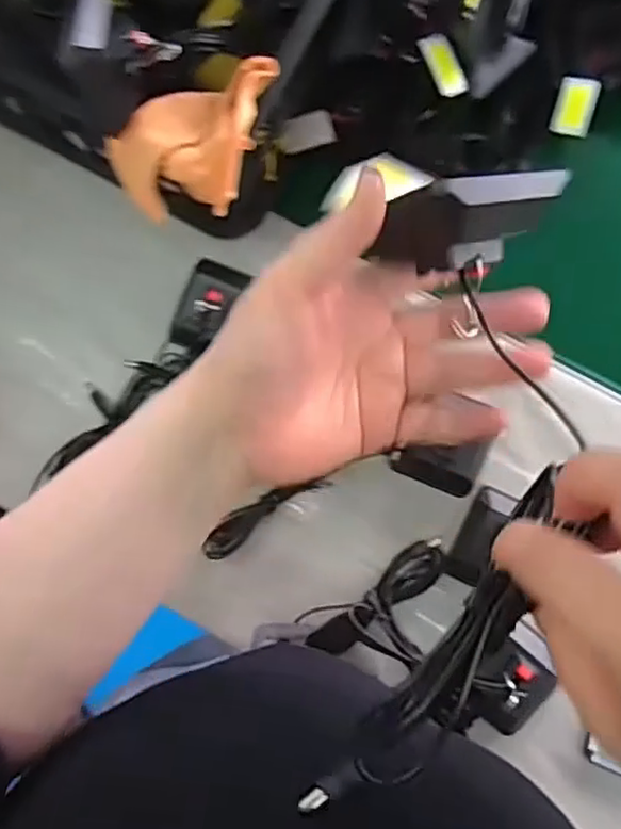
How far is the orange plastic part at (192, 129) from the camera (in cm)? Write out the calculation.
Opposite edges: (105, 144), (255, 144)
True size ~ 10.4 cm
Apparent size = 255 - 105 = 150 px
Focal length ~ 700 px
Depth = focal length * true size / apparent size = 700 * 10.4 / 150 = 48.5 cm
